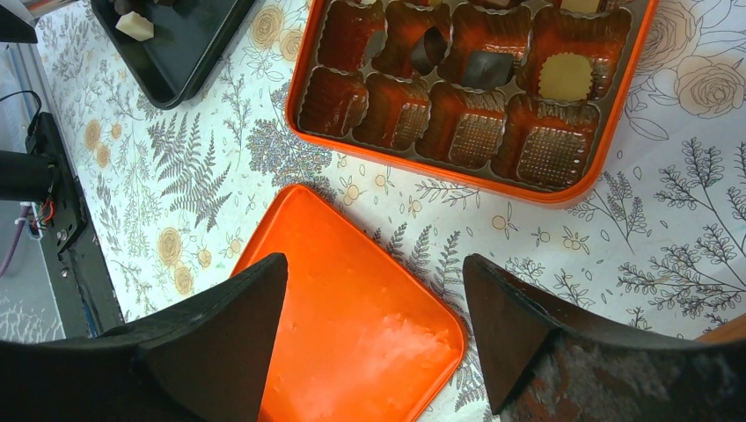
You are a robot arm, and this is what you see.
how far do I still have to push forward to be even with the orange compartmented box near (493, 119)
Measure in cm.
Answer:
Roughly 11.3 cm
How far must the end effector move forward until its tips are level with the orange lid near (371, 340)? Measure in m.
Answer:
Roughly 0.023 m
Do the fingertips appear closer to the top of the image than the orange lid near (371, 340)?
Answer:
Yes
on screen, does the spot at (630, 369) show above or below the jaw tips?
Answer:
Below
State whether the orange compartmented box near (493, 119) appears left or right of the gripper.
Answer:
Right
